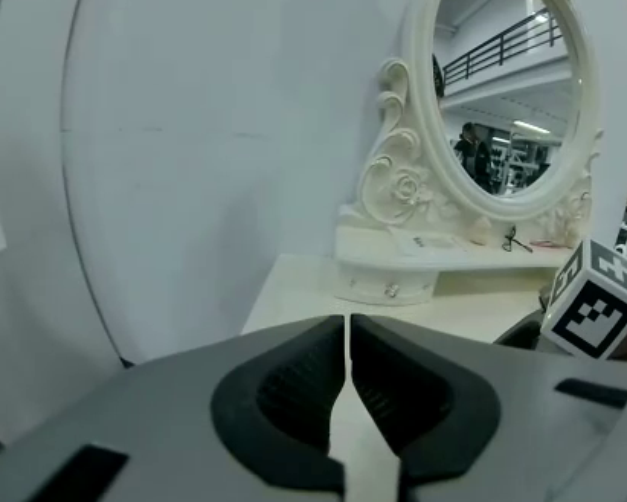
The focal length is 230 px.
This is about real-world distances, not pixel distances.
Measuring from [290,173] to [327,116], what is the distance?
5.47 inches

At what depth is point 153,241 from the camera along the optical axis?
57.2 cm

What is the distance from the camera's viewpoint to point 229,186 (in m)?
0.488

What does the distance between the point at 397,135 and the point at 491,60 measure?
4667mm

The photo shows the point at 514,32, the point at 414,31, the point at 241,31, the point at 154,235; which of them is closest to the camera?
the point at 414,31

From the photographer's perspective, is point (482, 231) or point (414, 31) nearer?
point (414, 31)

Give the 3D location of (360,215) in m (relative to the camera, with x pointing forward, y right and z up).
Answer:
(0.445, 0.093, 0.068)

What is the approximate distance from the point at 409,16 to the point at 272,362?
533 millimetres

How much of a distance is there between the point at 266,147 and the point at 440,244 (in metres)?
0.399

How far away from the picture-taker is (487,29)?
6.789 ft

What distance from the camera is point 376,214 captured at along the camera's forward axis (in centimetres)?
43.8

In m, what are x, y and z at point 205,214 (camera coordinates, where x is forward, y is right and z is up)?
(0.521, -0.255, 0.079)

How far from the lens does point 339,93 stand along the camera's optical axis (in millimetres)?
379

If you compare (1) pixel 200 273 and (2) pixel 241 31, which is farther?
(1) pixel 200 273

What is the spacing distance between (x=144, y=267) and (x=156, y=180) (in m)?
0.266

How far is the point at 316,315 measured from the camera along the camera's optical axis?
0.372 meters

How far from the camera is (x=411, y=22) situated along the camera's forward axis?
0.264 metres

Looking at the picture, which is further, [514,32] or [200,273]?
[514,32]

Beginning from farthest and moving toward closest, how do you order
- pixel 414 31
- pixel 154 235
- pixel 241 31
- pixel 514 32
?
pixel 514 32 > pixel 154 235 > pixel 241 31 > pixel 414 31

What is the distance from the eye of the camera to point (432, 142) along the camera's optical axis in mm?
356

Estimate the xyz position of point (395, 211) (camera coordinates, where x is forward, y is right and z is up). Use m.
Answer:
(0.432, 0.163, 0.076)

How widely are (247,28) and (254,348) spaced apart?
541 millimetres

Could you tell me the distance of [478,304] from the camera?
0.380 meters
